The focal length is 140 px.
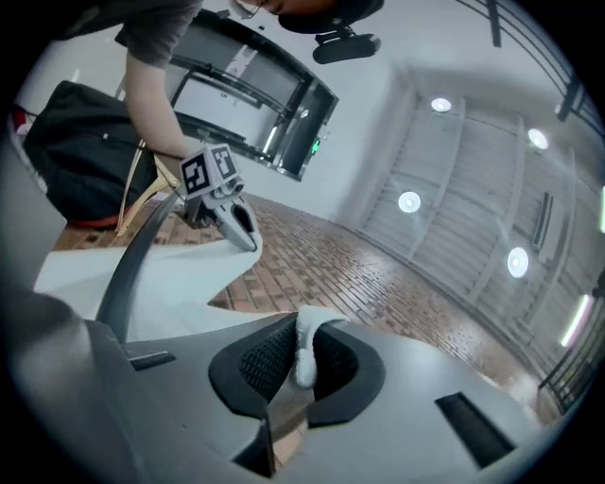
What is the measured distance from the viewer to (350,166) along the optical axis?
326.9 cm

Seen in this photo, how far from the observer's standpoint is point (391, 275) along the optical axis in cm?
133.7

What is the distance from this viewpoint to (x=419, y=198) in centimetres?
264.3

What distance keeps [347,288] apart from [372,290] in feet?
0.76

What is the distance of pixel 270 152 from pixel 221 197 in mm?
2531

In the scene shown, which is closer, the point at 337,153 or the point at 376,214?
the point at 337,153

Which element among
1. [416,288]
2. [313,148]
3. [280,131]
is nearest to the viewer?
[416,288]

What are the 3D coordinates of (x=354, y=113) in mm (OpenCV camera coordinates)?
(1232, -3012, 2596)

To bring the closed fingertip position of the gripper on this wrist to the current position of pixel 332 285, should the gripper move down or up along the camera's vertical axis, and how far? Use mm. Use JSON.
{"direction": "down", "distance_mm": 159}

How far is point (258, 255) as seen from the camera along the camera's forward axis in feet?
0.88

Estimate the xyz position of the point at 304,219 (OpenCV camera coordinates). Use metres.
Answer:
(0.029, -0.313, 2.070)

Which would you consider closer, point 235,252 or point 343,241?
point 235,252

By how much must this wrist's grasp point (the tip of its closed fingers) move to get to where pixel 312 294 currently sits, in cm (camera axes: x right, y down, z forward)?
(4.3, 15.1, 41.7)

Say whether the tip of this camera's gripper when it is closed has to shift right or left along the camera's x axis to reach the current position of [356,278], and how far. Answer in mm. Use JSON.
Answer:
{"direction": "right", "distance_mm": 352}

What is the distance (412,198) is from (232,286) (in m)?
3.77

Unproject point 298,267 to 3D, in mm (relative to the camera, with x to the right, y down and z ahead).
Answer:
(-22, 125, 676)

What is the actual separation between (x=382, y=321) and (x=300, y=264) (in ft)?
1.53

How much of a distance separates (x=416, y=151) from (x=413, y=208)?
215.1 cm

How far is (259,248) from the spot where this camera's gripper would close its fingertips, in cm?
18.4

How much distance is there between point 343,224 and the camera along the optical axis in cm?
416.7

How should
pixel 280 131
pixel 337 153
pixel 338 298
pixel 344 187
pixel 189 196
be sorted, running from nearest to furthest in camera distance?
pixel 189 196
pixel 338 298
pixel 280 131
pixel 337 153
pixel 344 187

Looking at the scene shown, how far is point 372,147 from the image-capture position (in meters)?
3.39

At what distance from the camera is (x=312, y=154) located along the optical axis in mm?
2457

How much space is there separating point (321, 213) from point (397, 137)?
3.62 m

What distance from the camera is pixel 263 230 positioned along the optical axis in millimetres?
928

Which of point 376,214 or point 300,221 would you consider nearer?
point 300,221

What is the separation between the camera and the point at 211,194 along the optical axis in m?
0.20
